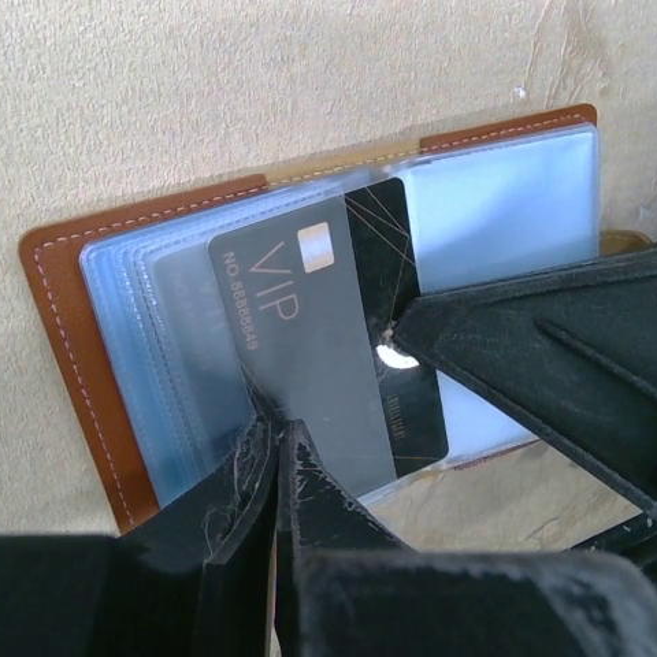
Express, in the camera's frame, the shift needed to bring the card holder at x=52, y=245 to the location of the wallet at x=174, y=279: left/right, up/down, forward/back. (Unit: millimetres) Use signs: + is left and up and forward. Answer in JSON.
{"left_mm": -25, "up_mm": -7, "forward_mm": 7}

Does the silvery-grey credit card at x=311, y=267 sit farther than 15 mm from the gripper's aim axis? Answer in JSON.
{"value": true}

